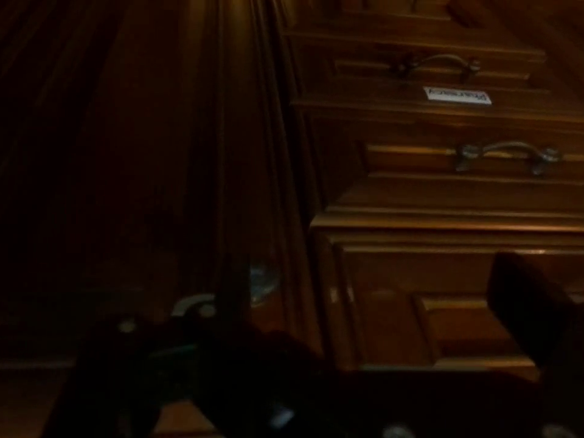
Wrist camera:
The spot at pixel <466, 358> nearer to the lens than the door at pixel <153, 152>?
Yes
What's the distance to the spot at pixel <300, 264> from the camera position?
28.6 centimetres
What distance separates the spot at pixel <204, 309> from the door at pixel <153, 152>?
26.4 centimetres
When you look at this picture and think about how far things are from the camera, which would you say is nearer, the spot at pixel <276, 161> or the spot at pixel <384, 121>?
The spot at pixel <276, 161>
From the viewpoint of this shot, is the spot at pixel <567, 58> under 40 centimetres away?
No
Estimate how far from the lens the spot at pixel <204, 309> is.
11.5 centimetres
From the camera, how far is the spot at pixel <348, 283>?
27.9 centimetres
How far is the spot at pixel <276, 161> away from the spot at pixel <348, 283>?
13.0 centimetres
